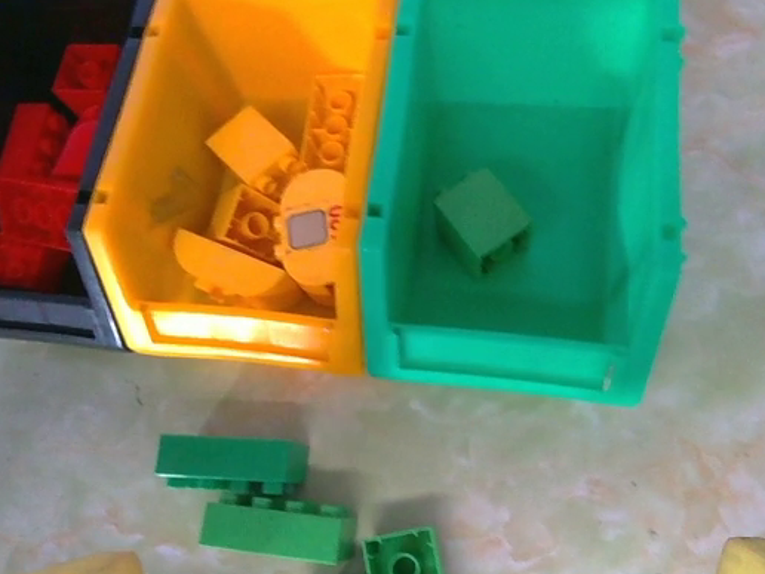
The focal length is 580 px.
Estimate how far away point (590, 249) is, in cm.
29.5
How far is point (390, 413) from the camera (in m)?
0.290
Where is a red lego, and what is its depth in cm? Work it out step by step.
Position in the image: (83, 79)
Edge pixels: (72, 109), (95, 45)
Apparent size = sqrt((95 - 72)^2 + (109 - 45)^2) = 68 px
Physical size ≈ 3.8 cm
Depth = focal length * physical size / apparent size = 580 * 3.8 / 68 = 32.4 cm
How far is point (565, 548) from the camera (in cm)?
26.3
